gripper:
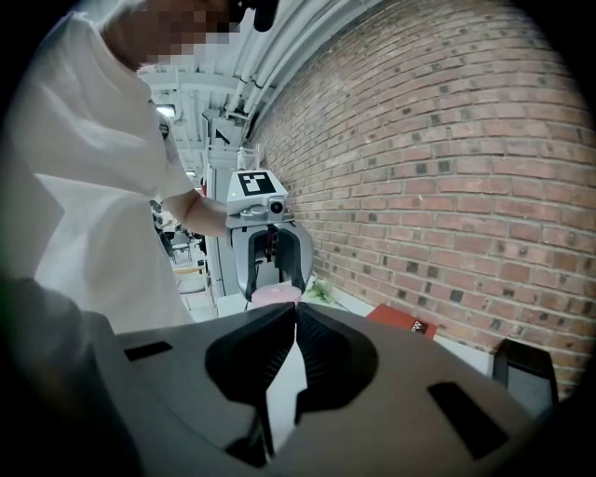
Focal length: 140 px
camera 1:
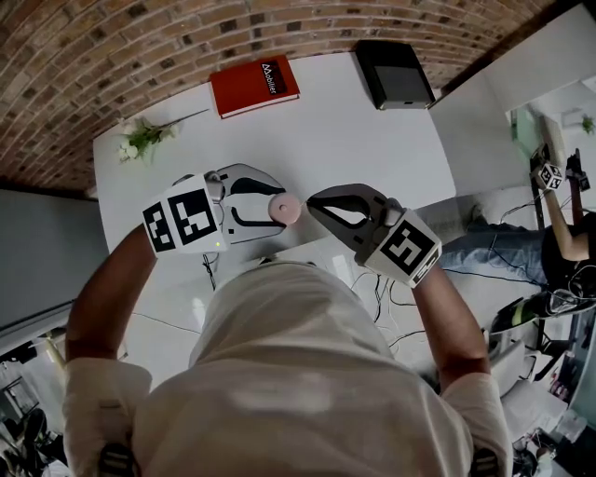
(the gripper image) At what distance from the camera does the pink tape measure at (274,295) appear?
12.9 centimetres
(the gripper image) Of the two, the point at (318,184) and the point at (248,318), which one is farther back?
the point at (318,184)
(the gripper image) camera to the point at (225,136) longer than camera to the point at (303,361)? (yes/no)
yes
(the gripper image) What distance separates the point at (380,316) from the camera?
45.0 centimetres
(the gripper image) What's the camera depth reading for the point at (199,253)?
366.9 centimetres
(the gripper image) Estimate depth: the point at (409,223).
43.1 centimetres
